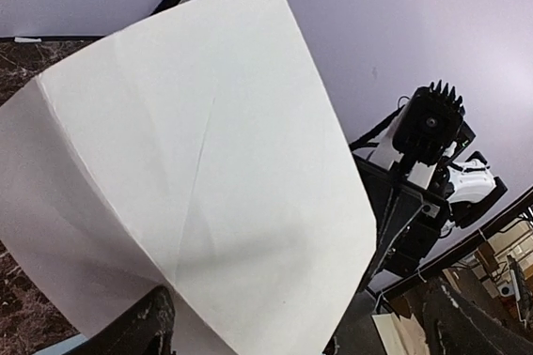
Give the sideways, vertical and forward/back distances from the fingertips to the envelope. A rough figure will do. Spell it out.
left by thirty-seven millimetres / up by forty-four millimetres / forward by seventeen millimetres
